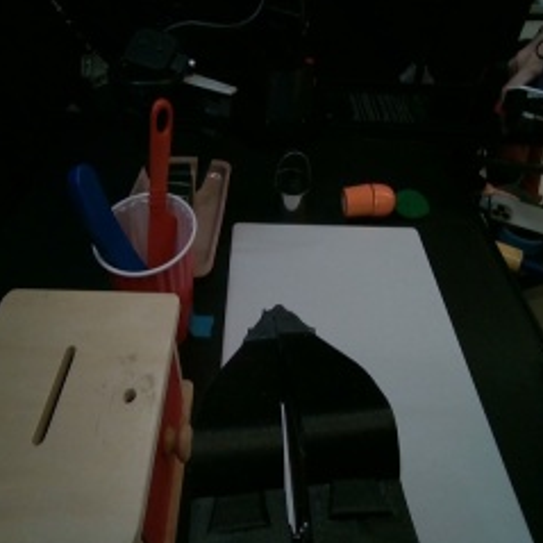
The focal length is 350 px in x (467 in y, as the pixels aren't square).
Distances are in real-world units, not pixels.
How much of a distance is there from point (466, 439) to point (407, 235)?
0.234 meters

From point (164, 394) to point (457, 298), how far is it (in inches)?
14.05

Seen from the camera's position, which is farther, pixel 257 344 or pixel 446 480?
pixel 446 480

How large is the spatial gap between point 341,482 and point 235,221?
0.459 metres

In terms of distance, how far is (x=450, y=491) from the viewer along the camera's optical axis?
0.297 meters

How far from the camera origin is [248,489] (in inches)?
2.98

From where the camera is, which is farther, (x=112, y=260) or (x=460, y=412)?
(x=460, y=412)

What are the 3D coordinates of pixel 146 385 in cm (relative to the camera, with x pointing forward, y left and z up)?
(23.6, 8.5, -5.8)

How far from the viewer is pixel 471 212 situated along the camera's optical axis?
531mm

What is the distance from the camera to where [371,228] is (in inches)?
19.95

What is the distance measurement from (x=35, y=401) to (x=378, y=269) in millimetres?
380

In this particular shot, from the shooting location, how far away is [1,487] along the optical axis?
19.6 centimetres

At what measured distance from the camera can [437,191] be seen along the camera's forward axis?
0.564 meters

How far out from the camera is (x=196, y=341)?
38.7 cm

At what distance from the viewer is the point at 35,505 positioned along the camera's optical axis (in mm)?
191

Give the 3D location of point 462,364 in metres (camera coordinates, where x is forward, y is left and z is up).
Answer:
(0.372, -0.203, -0.074)

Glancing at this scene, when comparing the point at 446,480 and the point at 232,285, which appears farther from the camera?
the point at 232,285

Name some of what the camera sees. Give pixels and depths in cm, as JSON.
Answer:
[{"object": "green toy", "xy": [414, 205], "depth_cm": 52.8}, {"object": "orange toy", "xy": [369, 198], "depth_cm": 50.5}]
